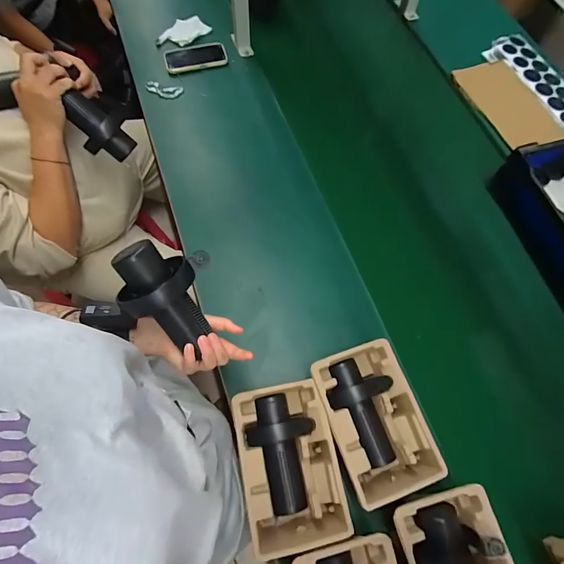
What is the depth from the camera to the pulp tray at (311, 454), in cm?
57.2
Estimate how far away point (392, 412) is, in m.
0.56
